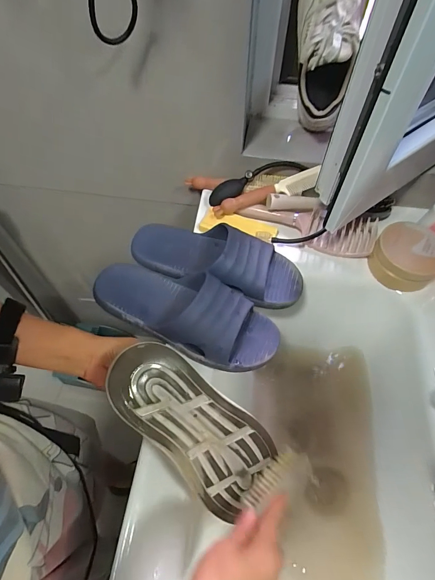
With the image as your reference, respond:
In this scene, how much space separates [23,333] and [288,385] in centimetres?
42.0

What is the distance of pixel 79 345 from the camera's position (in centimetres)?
37.8

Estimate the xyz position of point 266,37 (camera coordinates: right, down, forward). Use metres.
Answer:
(0.088, -0.454, 0.628)

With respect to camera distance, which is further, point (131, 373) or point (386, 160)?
point (386, 160)

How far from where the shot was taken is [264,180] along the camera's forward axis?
616mm

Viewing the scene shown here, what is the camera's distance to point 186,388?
1.123ft

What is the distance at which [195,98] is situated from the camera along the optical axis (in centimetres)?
61.9

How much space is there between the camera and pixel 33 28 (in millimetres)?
542

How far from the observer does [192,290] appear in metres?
0.49

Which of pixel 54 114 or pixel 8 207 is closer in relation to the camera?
pixel 54 114

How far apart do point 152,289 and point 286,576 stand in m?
0.45

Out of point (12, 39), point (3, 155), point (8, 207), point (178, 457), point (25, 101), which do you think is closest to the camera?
point (178, 457)

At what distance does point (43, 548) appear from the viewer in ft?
1.10

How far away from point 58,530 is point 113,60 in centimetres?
71.0

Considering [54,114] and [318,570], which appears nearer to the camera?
[318,570]

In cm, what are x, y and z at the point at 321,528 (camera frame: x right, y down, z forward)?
(15.4, 35.1, 45.0)

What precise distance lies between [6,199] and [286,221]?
0.70m

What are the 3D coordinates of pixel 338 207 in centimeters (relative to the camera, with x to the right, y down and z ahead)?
(17.0, -11.4, 46.7)

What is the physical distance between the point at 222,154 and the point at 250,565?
0.73 m

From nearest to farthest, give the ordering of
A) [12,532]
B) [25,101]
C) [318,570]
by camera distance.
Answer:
[12,532] < [318,570] < [25,101]

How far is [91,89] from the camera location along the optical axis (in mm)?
641

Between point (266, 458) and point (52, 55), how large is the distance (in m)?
0.72

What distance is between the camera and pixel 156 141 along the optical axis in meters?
0.74
